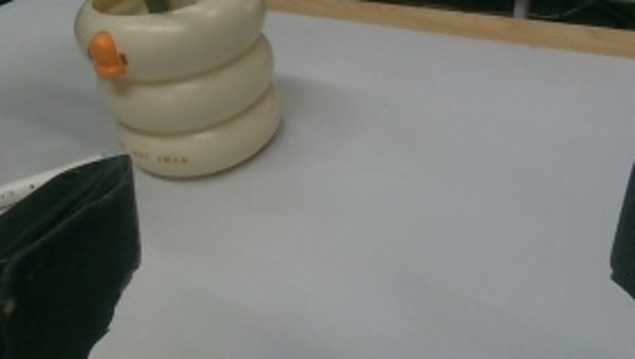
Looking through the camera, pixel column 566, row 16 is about 1744 mm away.
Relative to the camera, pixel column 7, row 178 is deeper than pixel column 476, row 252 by 81 mm.
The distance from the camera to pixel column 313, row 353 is 199 mm.
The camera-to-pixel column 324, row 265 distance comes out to 231 mm.
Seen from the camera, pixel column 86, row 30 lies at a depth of 239 mm.
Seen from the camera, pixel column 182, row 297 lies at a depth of 226 mm.
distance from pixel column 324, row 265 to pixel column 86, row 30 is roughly 164 mm
